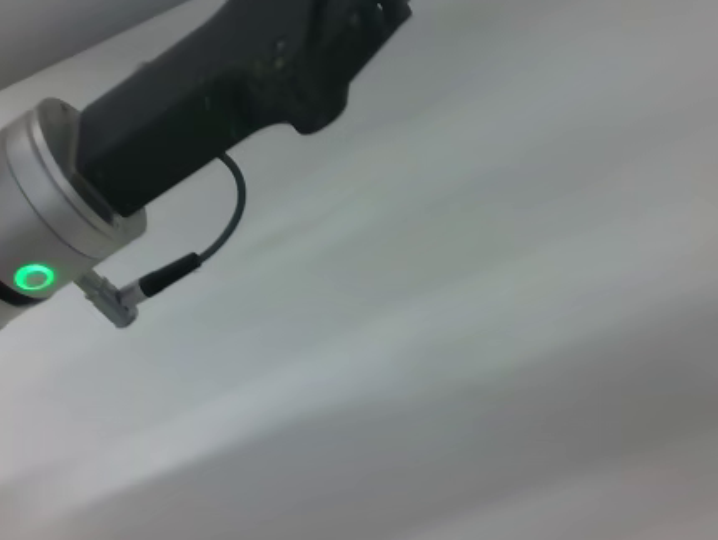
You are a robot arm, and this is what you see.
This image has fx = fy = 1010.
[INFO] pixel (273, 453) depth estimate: 41.7 centimetres
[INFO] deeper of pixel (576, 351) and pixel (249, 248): pixel (249, 248)
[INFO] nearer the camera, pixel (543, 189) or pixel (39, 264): pixel (39, 264)
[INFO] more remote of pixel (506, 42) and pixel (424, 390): pixel (506, 42)
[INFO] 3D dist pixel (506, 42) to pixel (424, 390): 20.2 centimetres
